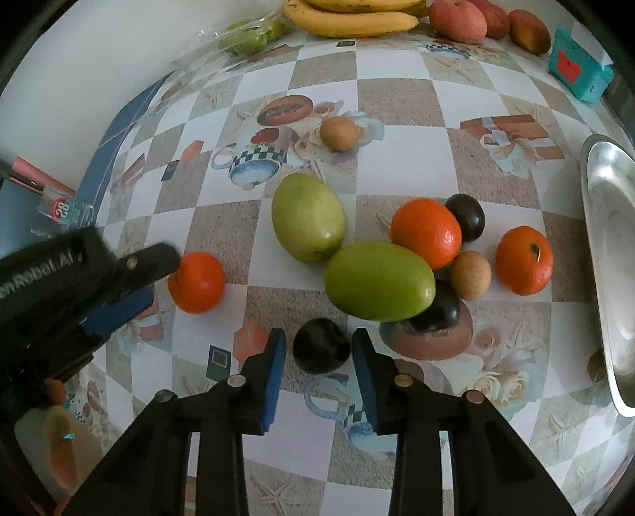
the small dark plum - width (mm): 28
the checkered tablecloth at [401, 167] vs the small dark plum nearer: small dark plum
